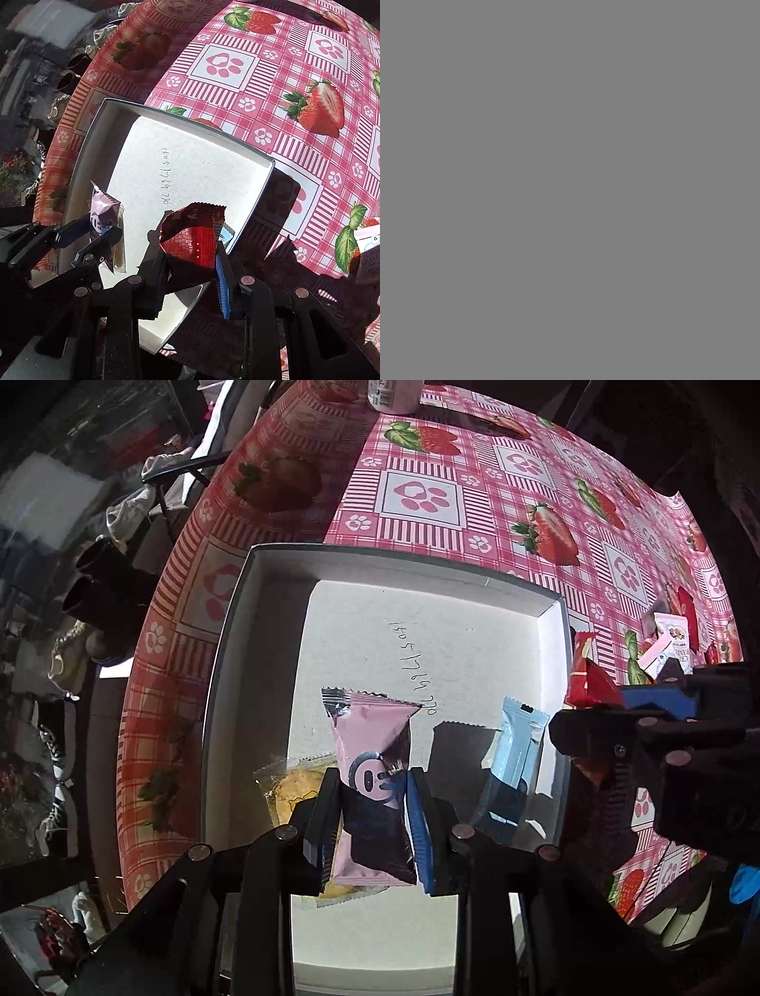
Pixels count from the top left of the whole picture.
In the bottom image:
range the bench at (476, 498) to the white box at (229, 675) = 26.2cm
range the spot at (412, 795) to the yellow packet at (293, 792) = 8.3cm
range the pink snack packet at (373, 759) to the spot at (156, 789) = 14.0cm
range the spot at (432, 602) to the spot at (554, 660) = 9.7cm
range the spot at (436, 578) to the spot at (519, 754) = 12.8cm
